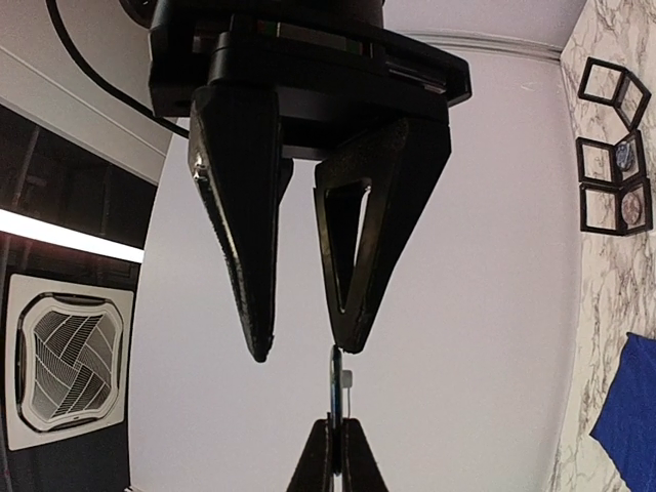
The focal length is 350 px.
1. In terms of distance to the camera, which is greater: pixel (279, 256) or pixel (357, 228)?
Pixel (279, 256)
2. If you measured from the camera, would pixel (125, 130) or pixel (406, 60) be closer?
Pixel (406, 60)
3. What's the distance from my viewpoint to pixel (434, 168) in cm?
Approx. 10.0 cm
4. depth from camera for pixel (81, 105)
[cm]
Approx. 139.9 cm
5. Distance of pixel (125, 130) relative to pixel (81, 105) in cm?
Approx. 37.3 cm
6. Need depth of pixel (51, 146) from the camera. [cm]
Approx. 139.5 cm
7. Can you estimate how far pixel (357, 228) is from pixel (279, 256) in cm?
Approx. 55.5 cm
